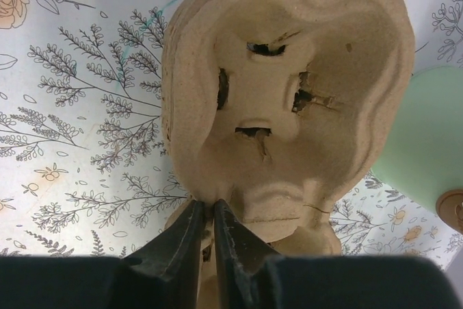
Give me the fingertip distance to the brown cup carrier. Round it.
15 cm.
